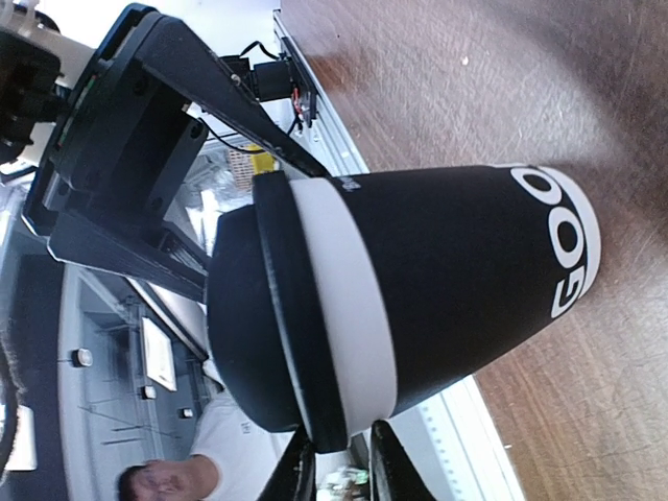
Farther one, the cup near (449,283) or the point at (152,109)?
point at (152,109)
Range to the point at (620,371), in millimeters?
101
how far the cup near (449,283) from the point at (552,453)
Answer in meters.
0.148
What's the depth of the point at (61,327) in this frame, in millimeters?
2498
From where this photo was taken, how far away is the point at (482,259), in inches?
3.4
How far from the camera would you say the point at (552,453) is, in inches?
5.6
